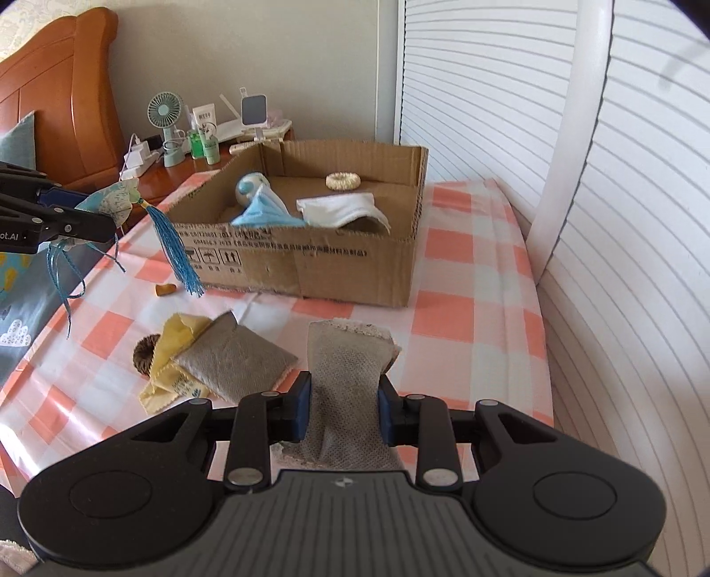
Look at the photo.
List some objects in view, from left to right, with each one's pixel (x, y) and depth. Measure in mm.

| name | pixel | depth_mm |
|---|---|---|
| small brown object | [143, 351] | 261 |
| small brown object | [160, 290] | 326 |
| small desk fan | [164, 109] | 671 |
| yellow cloth | [168, 381] | 238 |
| green bottle | [197, 150] | 753 |
| white tube | [204, 114] | 645 |
| light blue cloth | [262, 211] | 295 |
| white cloth | [334, 211] | 343 |
| beige ring | [339, 181] | 438 |
| cardboard box | [359, 266] | 271 |

